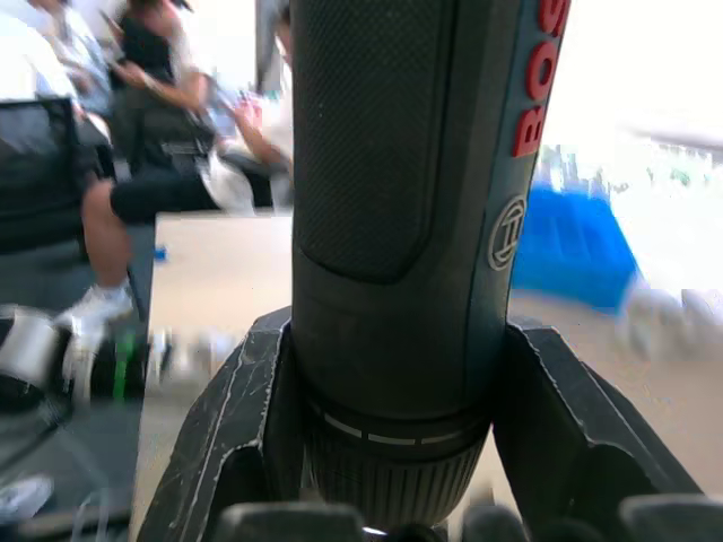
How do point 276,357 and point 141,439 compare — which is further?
point 141,439

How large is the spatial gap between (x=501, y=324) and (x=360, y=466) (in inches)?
1.35

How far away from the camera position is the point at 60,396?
0.31 metres

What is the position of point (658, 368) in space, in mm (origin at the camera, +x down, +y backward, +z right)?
(116, -503, 346)

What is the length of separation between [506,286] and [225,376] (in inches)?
1.78

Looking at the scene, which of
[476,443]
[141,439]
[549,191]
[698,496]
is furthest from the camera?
[549,191]

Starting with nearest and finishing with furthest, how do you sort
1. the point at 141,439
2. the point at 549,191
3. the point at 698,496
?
1. the point at 698,496
2. the point at 141,439
3. the point at 549,191

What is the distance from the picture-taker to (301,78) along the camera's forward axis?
60mm

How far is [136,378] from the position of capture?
0.32 m

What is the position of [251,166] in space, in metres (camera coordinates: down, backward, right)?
(-0.282, -1.233, -0.297)

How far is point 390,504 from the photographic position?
0.08m

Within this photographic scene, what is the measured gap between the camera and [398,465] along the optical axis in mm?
74

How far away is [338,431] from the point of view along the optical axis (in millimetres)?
75

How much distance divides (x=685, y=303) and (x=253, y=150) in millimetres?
1063

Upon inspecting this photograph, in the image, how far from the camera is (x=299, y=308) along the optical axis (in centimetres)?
7.2

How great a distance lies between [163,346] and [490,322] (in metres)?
0.32

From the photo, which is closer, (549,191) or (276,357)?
(276,357)

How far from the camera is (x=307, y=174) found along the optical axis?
62mm

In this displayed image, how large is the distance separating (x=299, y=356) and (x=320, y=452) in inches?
0.79

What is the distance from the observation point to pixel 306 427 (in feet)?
0.27

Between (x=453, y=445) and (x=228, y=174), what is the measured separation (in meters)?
1.29

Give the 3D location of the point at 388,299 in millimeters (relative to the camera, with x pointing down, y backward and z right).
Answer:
(4, -61, 4)
